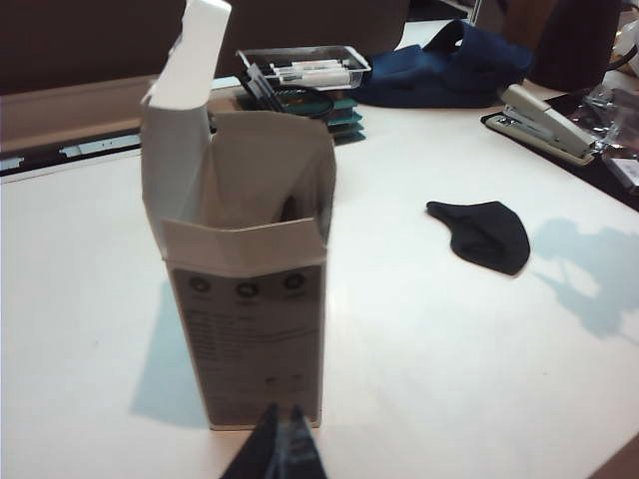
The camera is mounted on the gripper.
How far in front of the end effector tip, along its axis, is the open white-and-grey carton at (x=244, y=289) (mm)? 116 millimeters
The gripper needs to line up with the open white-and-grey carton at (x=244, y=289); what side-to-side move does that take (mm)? 33 millimeters to the left
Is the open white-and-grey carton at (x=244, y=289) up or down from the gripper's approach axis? down
